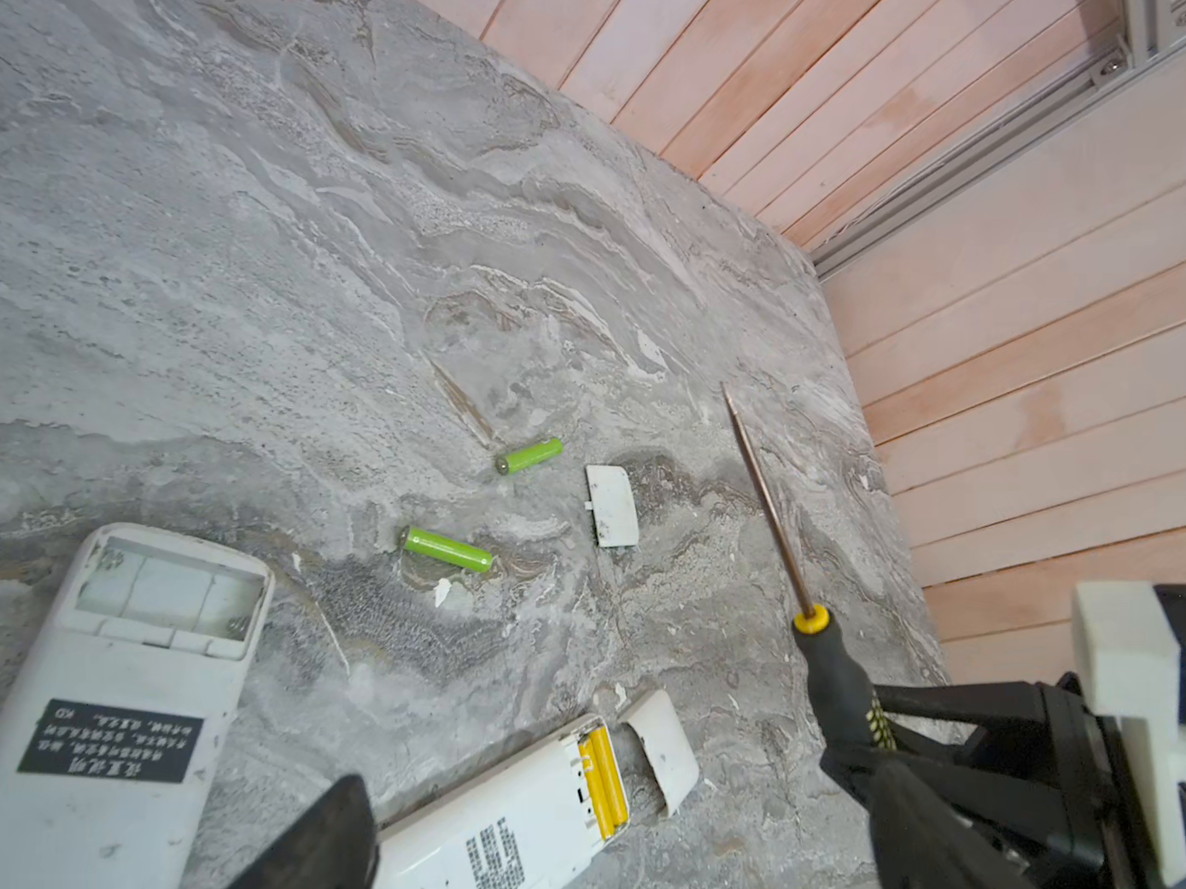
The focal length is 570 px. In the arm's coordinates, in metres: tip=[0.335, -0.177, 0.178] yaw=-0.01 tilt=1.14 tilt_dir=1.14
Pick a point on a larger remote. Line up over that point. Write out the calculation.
Larger remote: at (109, 698)
Where the gripper would land: (299, 817)
Offset right in the image ≈ -0.064 m
Offset up in the image ≈ 0.028 m
Image right, in the arm's axes = (cos(yaw), sin(yaw)) = (cos(-0.01), sin(-0.01)) = (1.000, -0.010)
Image up, in the arm's axes = (-sin(yaw), cos(yaw)) = (0.010, 1.000)
Move = offset right * image right + offset up * image up = -0.064 * (1.000, -0.010) + 0.028 * (0.010, 1.000) = (-0.064, 0.029) m
Goal = tip + move = (0.335, -0.177) + (-0.064, 0.029) = (0.271, -0.148) m
Distance to move = sqrt((-0.064)^2 + 0.029^2) = 0.070 m
Lined up to begin with (within 0.02 m)? 0.070 >= 0.02, so no
